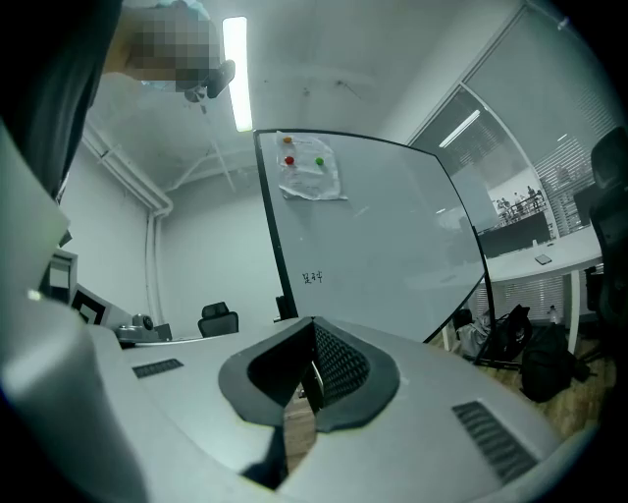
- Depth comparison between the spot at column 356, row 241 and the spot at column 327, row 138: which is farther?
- The spot at column 327, row 138
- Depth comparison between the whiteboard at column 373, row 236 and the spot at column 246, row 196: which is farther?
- The spot at column 246, row 196
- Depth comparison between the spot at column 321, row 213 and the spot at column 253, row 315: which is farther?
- The spot at column 253, row 315
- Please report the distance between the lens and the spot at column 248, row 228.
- 7.6ft
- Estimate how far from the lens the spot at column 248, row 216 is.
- 7.7ft
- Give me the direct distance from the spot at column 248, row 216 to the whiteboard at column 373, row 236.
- 7.8ft
